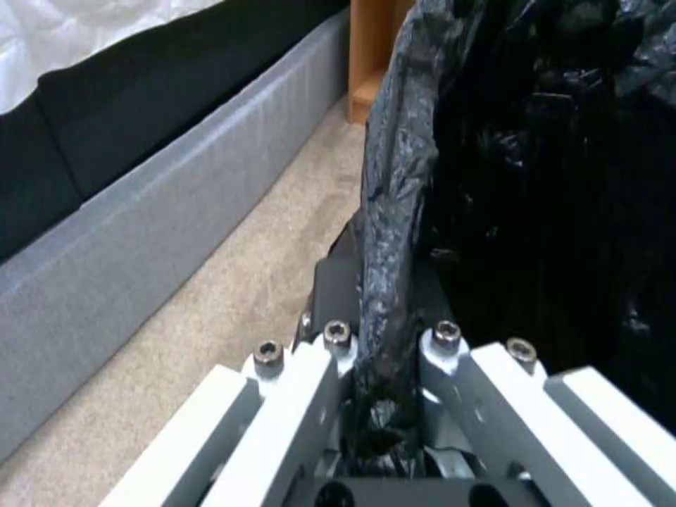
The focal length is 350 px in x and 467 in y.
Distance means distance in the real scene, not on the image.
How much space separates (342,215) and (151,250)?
1.277 feet

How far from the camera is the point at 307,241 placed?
28.55 inches

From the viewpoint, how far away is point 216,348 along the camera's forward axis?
22.35 inches

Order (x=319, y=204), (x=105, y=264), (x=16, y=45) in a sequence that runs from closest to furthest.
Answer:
1. (x=16, y=45)
2. (x=105, y=264)
3. (x=319, y=204)

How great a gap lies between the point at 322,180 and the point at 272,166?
0.127m

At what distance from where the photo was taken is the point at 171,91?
55.8cm

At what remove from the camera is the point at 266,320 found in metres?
0.603

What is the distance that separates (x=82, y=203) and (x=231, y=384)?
1.720 ft

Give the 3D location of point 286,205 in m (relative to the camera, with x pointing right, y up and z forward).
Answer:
(-0.117, 0.077, 0.790)

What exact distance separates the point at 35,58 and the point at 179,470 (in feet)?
1.469

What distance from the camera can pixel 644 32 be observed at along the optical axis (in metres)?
0.145

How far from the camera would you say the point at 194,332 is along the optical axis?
23.01 inches

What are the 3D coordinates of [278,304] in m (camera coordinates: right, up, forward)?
(-0.108, -0.073, 0.625)

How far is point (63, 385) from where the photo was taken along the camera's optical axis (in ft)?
1.604

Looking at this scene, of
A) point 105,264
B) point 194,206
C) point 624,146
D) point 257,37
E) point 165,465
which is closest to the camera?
point 165,465

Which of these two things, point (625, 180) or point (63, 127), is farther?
point (63, 127)

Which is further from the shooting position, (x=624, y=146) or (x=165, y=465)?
(x=624, y=146)

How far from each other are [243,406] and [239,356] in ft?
1.670

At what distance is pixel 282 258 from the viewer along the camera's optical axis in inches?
27.36

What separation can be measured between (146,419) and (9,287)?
20.9 cm

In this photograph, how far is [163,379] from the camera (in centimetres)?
53.1

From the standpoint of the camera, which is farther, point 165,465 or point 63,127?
point 63,127

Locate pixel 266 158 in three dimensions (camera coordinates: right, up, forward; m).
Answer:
(-0.162, 0.157, 0.780)
